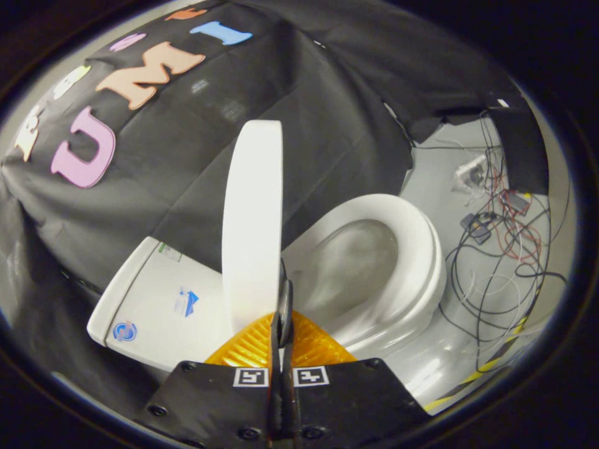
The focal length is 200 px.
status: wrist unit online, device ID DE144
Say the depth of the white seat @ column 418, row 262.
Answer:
~234 millimetres.
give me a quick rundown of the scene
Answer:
A white toilet stands in front of a dark fabric backdrop with colourful letters on it. Its tank is at the left and its bowl at the right, with a tangle of cables on the floor further right. The gripper, with its amber fingers, is at the bottom of the view.
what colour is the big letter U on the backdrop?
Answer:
The letter U is pink.
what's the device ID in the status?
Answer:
DE144
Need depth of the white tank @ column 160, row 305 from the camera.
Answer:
~297 millimetres.
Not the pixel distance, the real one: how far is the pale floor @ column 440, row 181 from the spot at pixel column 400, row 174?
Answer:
~220 millimetres.
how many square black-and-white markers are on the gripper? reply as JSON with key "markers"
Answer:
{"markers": 2}
